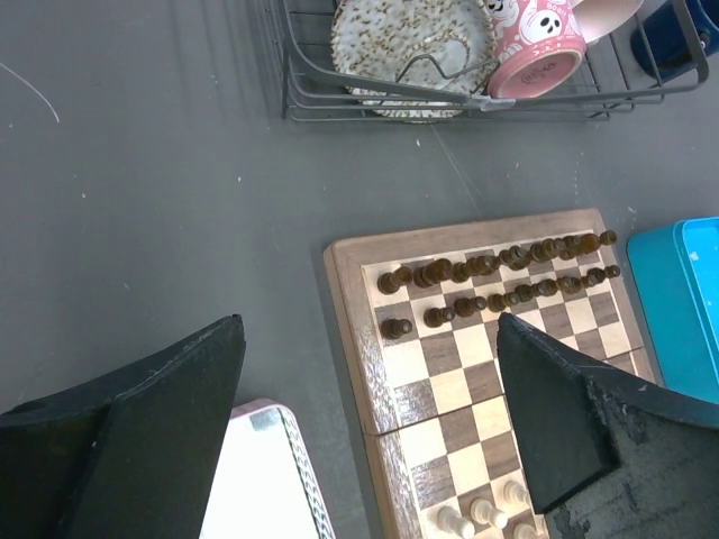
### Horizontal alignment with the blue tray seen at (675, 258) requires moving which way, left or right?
right

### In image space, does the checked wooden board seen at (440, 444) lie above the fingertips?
no

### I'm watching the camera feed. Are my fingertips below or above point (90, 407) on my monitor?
above

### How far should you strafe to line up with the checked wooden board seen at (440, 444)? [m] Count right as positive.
+0.054

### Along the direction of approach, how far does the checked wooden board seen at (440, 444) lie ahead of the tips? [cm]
2.8

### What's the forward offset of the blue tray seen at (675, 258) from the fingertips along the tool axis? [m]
0.207

